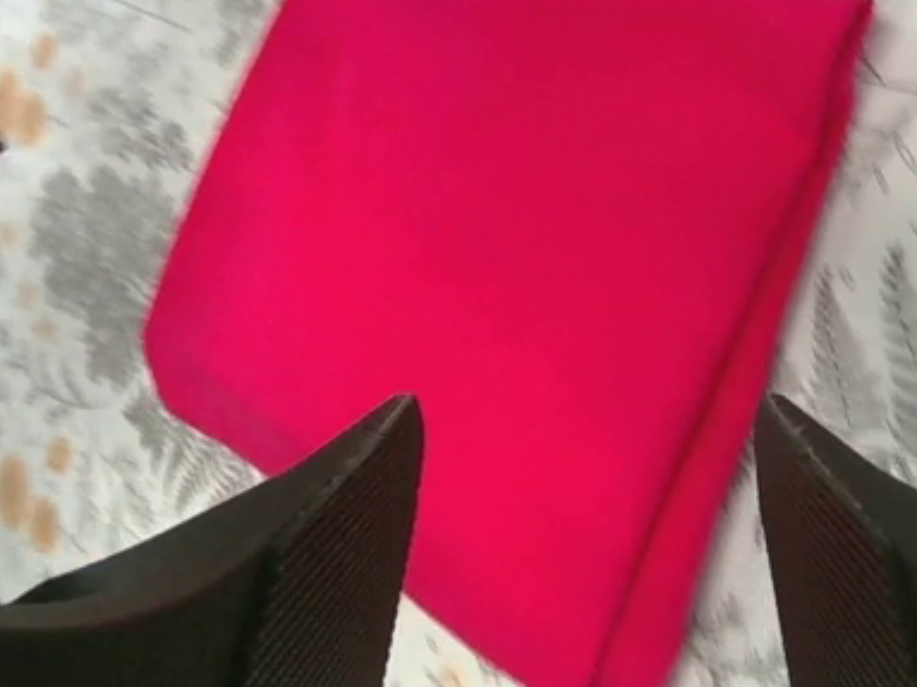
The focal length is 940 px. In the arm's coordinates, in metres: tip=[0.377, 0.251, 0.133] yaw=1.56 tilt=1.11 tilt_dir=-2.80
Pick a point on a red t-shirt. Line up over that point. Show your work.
Red t-shirt: pixel (511, 214)
Going straight down, the gripper lands at: (850, 416)
Error right in the picture ≈ -0.098 m
Error up in the picture ≈ 0.063 m
Picture right, in the arm's axes = (cos(yaw), sin(yaw)) = (cos(1.56), sin(1.56)) = (0.011, 1.000)
Picture up, in the arm's axes = (-sin(yaw), cos(yaw)) = (-1.000, 0.011)
Move = error right × picture right + error up × picture up = -0.098 × (0.011, 1.000) + 0.063 × (-1.000, 0.011) = (-0.064, -0.097) m
New position = tip + move = (0.377, 0.251) + (-0.064, -0.097) = (0.313, 0.154) m
Distance to move = √((-0.064)² + (-0.097)²) = 0.116 m
Lined up already (within 0.02 m)? 0.116 ≥ 0.02, so no
